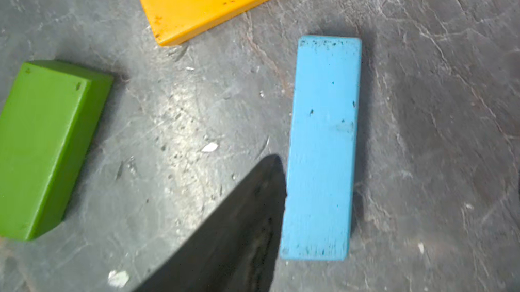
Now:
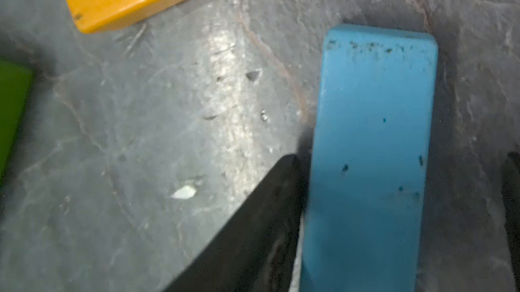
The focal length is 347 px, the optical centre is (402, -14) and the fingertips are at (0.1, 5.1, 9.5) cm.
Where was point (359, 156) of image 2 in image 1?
[319, 104]
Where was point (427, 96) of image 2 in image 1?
[356, 68]
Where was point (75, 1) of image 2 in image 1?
[155, 27]
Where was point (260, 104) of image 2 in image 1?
[259, 87]
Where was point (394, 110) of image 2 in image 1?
[338, 77]
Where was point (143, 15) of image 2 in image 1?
[189, 36]
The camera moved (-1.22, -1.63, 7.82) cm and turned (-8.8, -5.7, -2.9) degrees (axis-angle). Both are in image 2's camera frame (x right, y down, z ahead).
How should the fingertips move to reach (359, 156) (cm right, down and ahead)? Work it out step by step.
In image 1: (319, 104)
Lens distortion: small
Corrected for the turn = (319, 104) rotated by (8.8, 5.7, 2.9) degrees = (353, 42)
Disparity in y = 42 − 156 = -114 px
Pixels from centre = 42 − (-14) = 56 px
Depth = (focal length × move down − pixels from centre × move ahead) ÷ disparity = (347 × (-1.63) − 56 × 7.82) ÷ (-114) = (-565.61 − 437.92) ÷ (-114) = -1003.53 ÷ (-114) = 8.8 cm
Right of the camera ≈ -1.1 cm
Down from the camera ≈ 4.0 cm
Offset = (right, down, depth) − fingertips = (-1.1, 4.0, 8.8) − (0.1, 5.1, 9.5) = (-1.2, -1.1, -0.7) cm
Between the fingers? maybe
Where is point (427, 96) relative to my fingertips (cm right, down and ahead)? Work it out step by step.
In image 1: (356, 68)
Lens distortion: small
Corrected for the turn = (356, 68) rotated by (8.8, 5.7, 2.9) degrees = (389, 11)
Disparity in y = 11 − 96 = -85 px
Pixels from centre = 11 − (-14) = 25 px
Depth = (focal length × move down − pixels from centre × move ahead) ÷ disparity = (347 × (-1.63) − 25 × 7.82) ÷ (-85) = (-565.61 − 195.5) ÷ (-85) = -761.11 ÷ (-85) = 9.0 cm
Right of the camera ≈ 0.7 cm
Down from the camera ≈ 2.7 cm
Offset = (right, down, depth) − fingertips = (0.7, 2.7, 9.0) − (0.1, 5.1, 9.5) = (0.6, -2.4, -0.5) cm
Between the fingers? no
